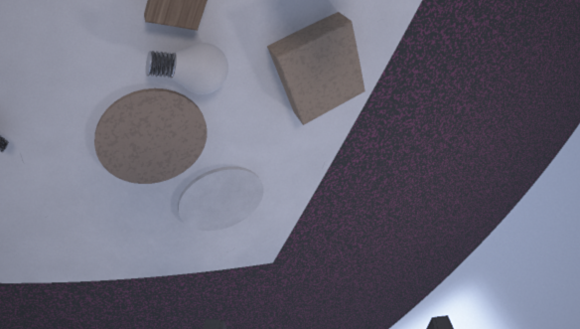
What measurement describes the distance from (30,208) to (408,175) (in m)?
1.95

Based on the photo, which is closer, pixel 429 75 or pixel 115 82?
pixel 115 82

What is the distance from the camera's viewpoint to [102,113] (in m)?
0.23

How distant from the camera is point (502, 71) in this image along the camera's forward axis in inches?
66.30

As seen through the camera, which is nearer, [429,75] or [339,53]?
[339,53]

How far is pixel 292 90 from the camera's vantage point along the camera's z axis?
266 millimetres

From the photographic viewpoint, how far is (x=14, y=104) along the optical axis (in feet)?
0.63

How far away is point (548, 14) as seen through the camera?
4.991 feet

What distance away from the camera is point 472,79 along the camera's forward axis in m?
1.61

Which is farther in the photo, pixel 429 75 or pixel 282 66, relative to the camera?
pixel 429 75

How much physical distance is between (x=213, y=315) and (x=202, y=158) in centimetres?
218.2

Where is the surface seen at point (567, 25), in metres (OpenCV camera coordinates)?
(1.803, -0.905, 1.683)

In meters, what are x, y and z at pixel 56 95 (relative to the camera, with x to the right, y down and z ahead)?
(-0.161, -0.046, 0.204)

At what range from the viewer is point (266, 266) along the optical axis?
78.69 inches

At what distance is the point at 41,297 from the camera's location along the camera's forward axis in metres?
1.36

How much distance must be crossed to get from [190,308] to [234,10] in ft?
6.90

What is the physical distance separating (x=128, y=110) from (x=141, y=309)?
191.4 cm
